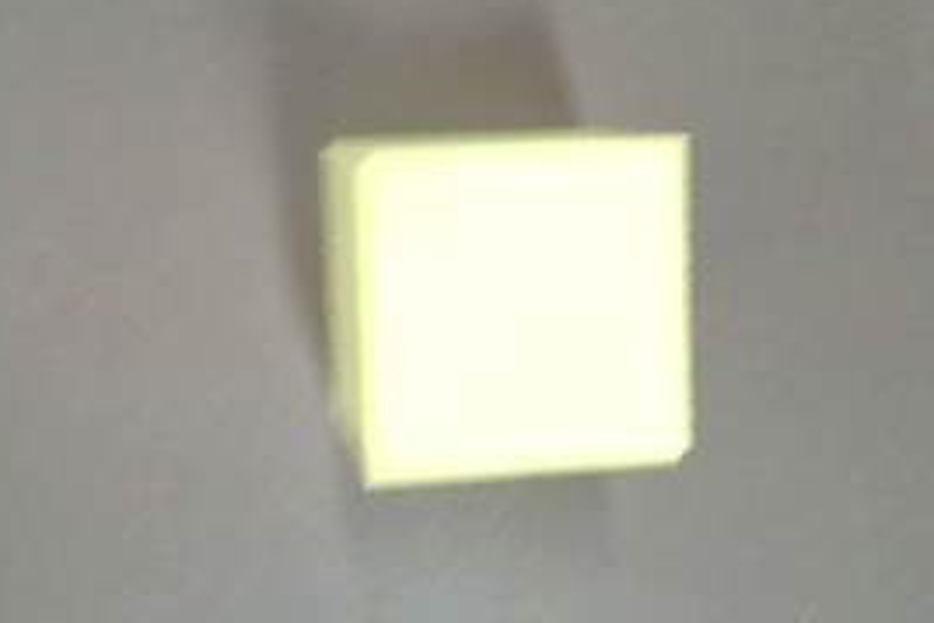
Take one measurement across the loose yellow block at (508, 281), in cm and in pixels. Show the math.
Actual size: about 6.3 cm
Edge pixels: (504, 135), (515, 478)
Size in the image = sqrt((515 - 504)^2 + (478 - 135)^2) = 343 px
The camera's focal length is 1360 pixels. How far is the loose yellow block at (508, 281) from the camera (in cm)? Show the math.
Distance from the camera = focal length * actual size / size in the image = 1360 * 6.3 / 343 = 25.0 cm
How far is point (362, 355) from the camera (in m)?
0.256
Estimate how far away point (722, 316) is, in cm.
31.8
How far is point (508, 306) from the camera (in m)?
0.248
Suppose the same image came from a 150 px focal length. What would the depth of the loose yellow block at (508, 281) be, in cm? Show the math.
Distance from the camera = focal length * actual size / size in the image = 150 * 6.3 / 343 = 2.8 cm
